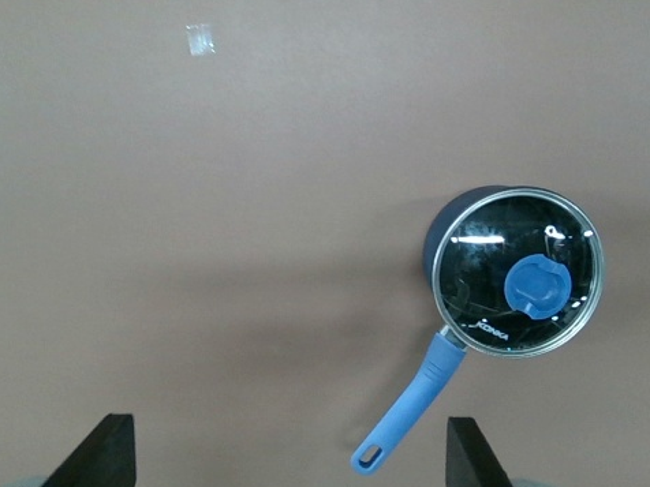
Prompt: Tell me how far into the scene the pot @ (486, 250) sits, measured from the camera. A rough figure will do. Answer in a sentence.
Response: The pot @ (486, 250) sits 20 inches from the camera.

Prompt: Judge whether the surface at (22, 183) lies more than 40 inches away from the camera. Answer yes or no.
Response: no

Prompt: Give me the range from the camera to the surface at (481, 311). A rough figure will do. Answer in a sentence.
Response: The z-distance from the camera to the surface at (481, 311) is 21 inches.

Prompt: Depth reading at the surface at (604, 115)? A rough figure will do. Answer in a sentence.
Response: The z-distance from the camera to the surface at (604, 115) is 22 inches.

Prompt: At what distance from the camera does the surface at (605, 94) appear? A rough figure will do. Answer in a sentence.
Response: In this image, the depth of the surface at (605, 94) is roughly 22 inches.

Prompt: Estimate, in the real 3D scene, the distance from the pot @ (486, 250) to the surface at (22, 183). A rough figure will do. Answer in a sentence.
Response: Going straight from the pot @ (486, 250) to the surface at (22, 183) covers 19 inches.

